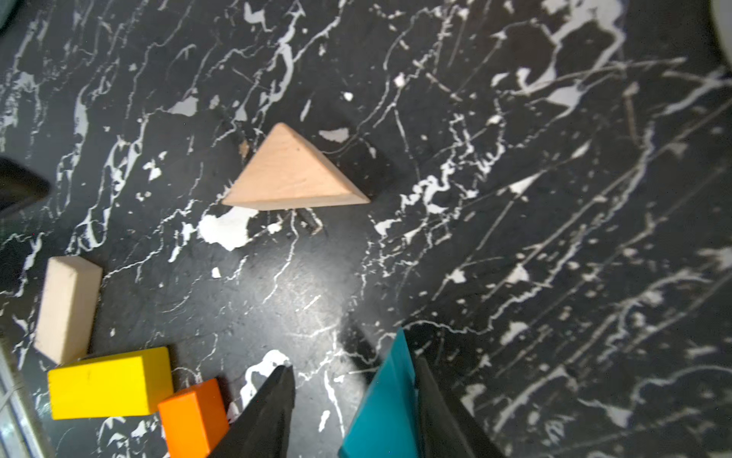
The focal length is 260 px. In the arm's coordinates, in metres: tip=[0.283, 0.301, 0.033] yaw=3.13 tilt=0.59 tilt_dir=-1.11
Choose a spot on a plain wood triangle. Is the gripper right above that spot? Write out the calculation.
Plain wood triangle: at (292, 170)
Spot straight below the gripper: (371, 354)
Gap right in the picture ≈ -0.023 m
Gap up in the picture ≈ 0.072 m
Picture right, in the arm's axes = (cos(yaw), sin(yaw)) = (cos(3.13), sin(3.13)) = (-1.000, 0.012)
Picture up, in the arm's axes = (-sin(yaw), cos(yaw)) = (-0.012, -1.000)
Move = gap right × picture right + gap up × picture up = -0.023 × (-1.000, 0.012) + 0.072 × (-0.012, -1.000) = (0.022, -0.072) m
Target = tip + move = (0.283, 0.301) + (0.022, -0.072) = (0.305, 0.229) m
Length of the move = √(0.022² + (-0.072)²) = 0.075 m
Lined up (within 0.02 m)? 0.075 ≥ 0.02, so no
